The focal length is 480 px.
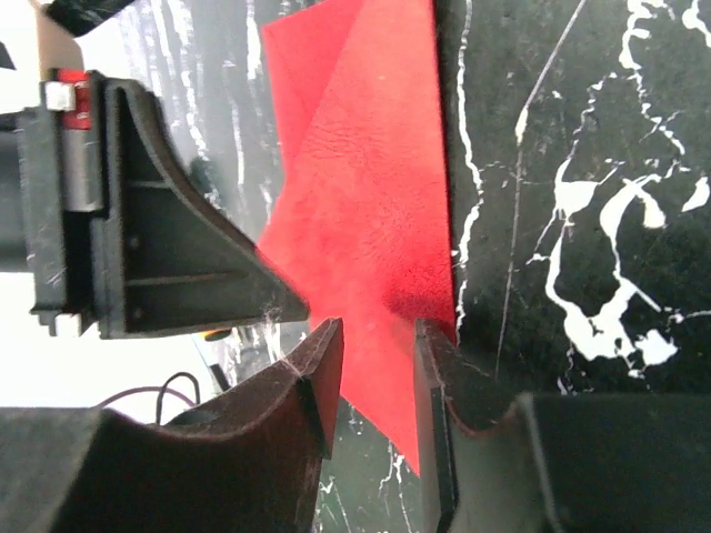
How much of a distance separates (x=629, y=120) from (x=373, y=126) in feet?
0.263

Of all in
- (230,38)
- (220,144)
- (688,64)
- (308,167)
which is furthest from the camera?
(220,144)

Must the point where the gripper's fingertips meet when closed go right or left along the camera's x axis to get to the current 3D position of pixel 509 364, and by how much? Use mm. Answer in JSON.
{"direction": "right", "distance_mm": 35}

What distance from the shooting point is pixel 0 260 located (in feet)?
0.625

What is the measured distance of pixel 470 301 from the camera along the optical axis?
133 millimetres

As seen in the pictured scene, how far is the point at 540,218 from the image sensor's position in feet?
0.340

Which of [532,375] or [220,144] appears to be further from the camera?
[220,144]

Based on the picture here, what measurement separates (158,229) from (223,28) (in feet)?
0.365

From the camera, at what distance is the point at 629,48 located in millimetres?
78

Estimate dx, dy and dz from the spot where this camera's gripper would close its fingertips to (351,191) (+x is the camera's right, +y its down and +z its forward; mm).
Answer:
(-7, -45, 19)

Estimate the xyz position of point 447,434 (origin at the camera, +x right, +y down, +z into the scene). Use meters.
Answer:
(0.015, 0.027, 0.075)

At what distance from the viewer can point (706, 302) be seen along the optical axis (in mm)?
77

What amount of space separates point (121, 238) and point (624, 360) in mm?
176

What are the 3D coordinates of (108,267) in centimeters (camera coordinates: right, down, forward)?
(-9.4, 0.0, 19.3)

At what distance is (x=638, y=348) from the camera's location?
0.091 meters

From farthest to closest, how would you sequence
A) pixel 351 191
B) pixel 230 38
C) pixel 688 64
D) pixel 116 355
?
pixel 116 355 → pixel 230 38 → pixel 351 191 → pixel 688 64

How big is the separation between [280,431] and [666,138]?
0.080 m

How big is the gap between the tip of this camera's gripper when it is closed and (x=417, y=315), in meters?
0.015

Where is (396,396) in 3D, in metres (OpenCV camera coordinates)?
(0.016, 0.050, 0.182)

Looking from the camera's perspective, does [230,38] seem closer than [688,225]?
No

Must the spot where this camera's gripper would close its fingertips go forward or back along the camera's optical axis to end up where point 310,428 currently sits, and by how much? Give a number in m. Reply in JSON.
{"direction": "back", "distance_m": 0.048}

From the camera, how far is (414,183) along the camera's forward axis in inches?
5.40

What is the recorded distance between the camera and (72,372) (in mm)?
722

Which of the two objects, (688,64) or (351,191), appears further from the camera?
(351,191)

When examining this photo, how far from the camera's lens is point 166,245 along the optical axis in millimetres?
207

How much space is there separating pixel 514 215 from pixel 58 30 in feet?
0.569

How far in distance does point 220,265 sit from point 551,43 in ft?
0.542
